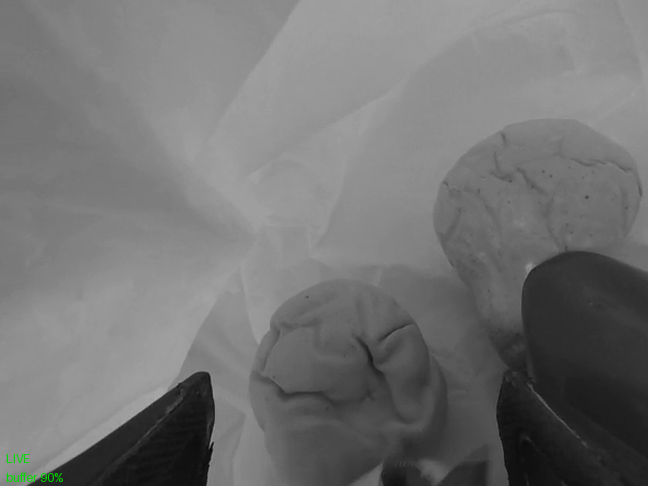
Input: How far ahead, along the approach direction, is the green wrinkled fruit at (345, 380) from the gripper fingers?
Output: roughly 2.5 cm
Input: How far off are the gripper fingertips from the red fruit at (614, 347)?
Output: roughly 6.1 cm
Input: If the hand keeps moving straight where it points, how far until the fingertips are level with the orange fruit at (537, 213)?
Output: roughly 4.8 cm
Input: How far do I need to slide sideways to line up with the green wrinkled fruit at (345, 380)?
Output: 0.3 cm left
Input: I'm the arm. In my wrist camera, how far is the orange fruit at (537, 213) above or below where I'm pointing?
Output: 2.4 cm up
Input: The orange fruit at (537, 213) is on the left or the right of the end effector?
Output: right
